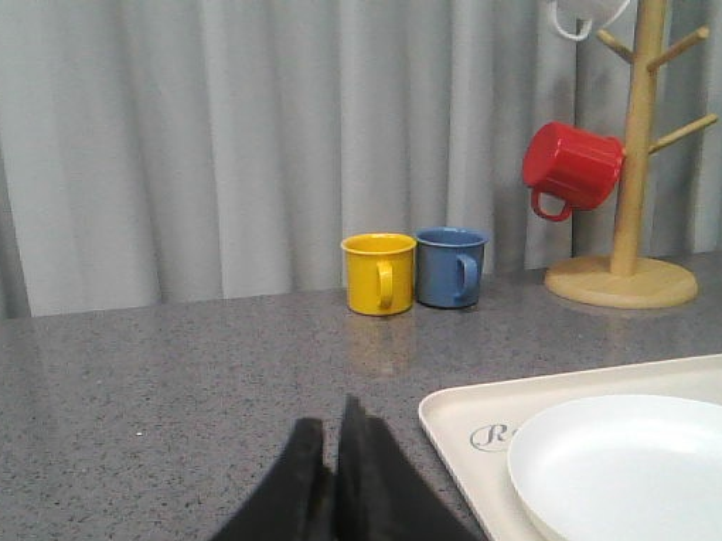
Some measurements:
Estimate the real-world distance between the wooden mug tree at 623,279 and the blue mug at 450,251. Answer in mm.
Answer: 198 mm
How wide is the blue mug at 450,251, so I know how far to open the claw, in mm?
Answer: 67 mm
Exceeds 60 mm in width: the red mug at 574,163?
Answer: yes
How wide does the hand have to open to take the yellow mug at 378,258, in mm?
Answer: 65 mm
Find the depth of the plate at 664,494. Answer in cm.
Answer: 39.3 cm
